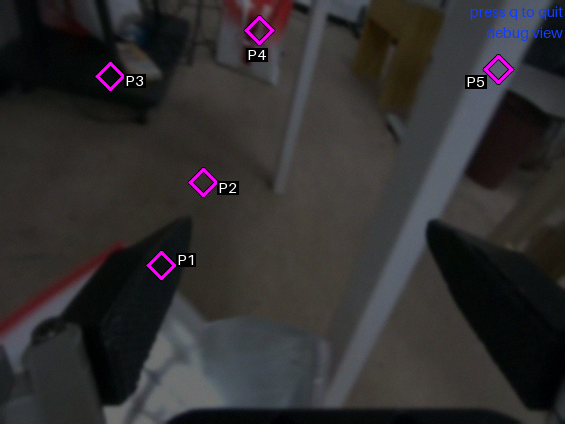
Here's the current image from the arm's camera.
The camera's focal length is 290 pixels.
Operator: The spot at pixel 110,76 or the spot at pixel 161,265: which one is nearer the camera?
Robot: The spot at pixel 161,265 is closer to the camera.
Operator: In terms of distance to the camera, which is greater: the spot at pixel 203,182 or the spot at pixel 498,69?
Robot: The spot at pixel 203,182 lies farther out.
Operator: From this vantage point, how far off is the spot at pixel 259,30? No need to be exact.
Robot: 1.21m, roughly.
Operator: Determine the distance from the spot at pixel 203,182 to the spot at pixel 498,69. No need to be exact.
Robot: Looks like 0.72m.
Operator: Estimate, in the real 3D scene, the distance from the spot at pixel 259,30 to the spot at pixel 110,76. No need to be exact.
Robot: Roughly 0.62m in a straight line.
